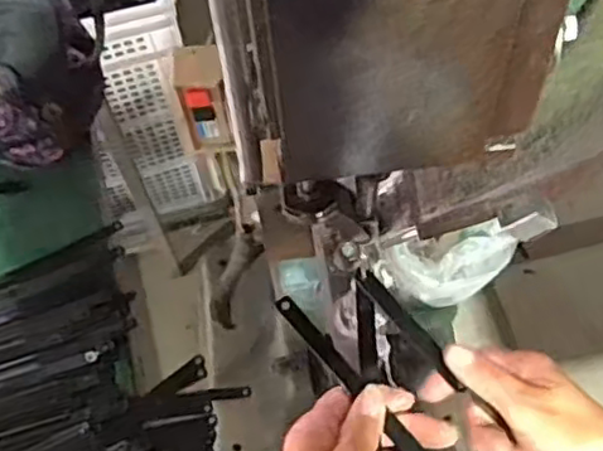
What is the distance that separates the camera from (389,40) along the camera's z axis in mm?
252

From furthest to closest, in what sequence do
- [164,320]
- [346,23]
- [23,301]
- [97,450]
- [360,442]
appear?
[164,320] → [23,301] → [97,450] → [360,442] → [346,23]

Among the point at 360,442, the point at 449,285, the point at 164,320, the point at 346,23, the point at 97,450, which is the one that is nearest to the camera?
the point at 346,23

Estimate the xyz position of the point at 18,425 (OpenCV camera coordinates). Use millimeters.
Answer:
(-259, 185, 750)

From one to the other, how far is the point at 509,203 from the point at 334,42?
14.6cm

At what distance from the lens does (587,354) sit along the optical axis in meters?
1.618

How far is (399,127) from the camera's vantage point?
292mm

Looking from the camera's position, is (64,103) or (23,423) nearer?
(23,423)

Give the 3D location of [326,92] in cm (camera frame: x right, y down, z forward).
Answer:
(0.9, -4.5, 27.2)

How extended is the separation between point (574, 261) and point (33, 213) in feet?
3.956

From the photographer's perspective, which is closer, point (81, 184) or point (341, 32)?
point (341, 32)

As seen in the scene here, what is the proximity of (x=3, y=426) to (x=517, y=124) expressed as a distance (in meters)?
0.618

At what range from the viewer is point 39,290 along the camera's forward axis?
81.5cm

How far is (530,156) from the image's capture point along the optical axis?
340 millimetres

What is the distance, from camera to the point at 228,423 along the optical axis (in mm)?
1450

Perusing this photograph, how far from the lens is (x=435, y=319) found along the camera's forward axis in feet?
2.111

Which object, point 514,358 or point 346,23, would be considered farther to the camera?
point 514,358

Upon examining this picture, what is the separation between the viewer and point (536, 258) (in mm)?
1711

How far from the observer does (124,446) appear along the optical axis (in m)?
0.734

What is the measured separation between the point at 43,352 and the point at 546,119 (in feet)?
1.937

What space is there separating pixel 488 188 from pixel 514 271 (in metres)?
1.401

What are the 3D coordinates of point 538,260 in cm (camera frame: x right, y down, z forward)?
(52.6, 7.6, 170.8)

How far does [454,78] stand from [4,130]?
0.637 metres
